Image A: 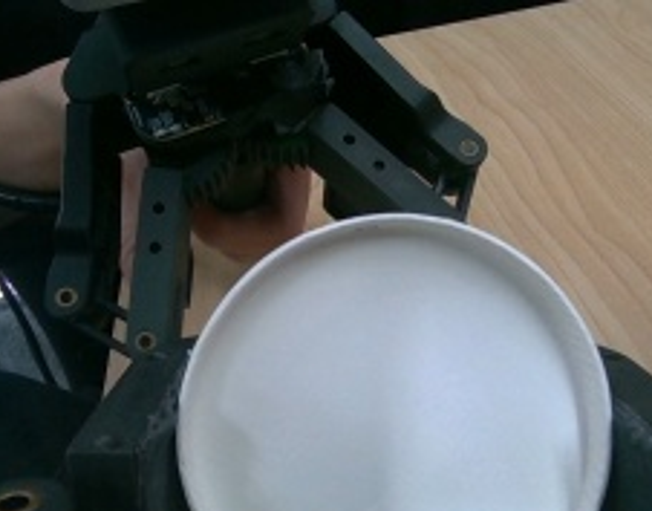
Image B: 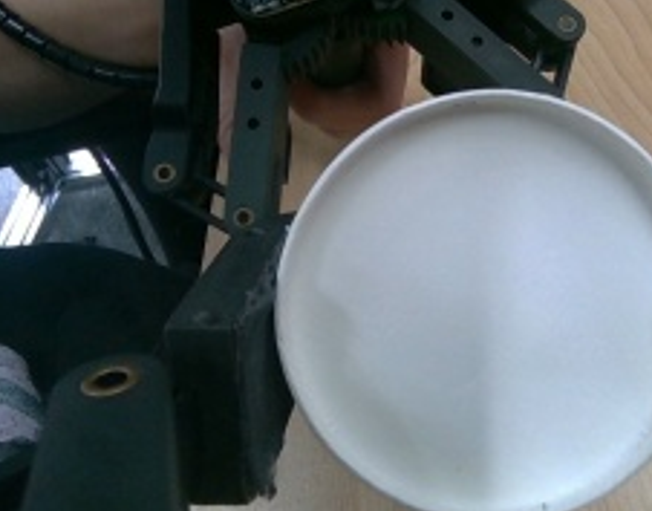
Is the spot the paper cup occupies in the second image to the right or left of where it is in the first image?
Right.
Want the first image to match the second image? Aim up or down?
Down.
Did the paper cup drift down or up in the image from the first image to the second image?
Up.
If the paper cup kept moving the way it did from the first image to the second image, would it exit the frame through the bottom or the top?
The top.
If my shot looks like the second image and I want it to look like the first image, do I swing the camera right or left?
Right.
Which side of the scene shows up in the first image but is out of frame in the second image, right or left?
Right.
